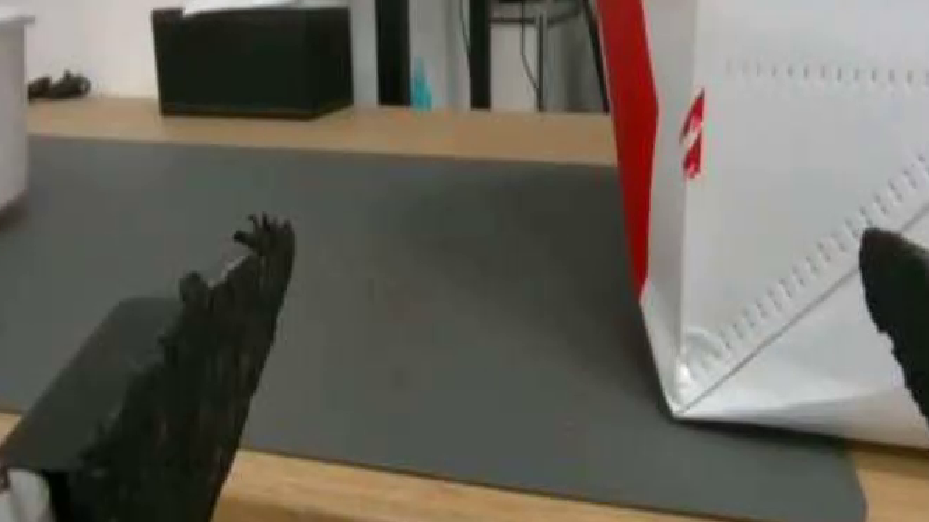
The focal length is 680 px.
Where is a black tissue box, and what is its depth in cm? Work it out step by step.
Location: (267, 60)
Endpoints: (157, 62), (350, 62)
Size in the image = 350 − 157 = 193 px
Physical size ≈ 22.4 cm
Depth = focal length × physical size / size in the image = 680 × 22.4 / 193 = 78.9 cm
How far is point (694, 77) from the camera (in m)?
0.246
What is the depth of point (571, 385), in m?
0.300
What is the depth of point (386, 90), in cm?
103.5
